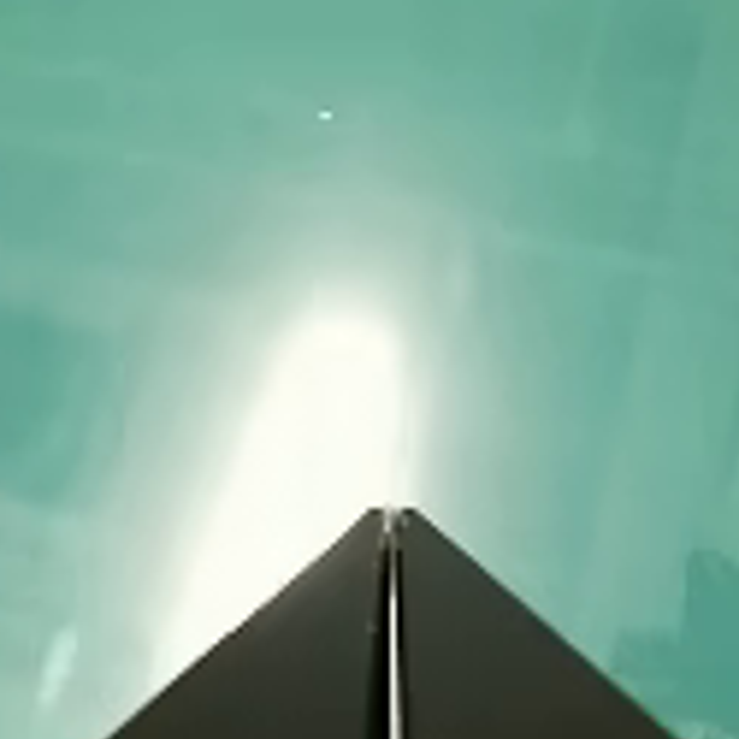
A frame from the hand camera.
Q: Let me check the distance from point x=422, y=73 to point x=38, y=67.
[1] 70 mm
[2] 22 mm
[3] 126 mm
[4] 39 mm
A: [3] 126 mm
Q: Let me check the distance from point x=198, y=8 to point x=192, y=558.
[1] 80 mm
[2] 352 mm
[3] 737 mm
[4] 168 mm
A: [4] 168 mm
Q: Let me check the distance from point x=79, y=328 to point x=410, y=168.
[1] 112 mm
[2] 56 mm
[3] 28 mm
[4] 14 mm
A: [1] 112 mm
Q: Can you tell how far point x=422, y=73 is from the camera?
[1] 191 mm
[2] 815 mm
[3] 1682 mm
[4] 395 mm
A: [4] 395 mm
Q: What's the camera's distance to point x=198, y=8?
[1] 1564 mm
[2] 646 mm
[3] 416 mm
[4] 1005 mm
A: [3] 416 mm
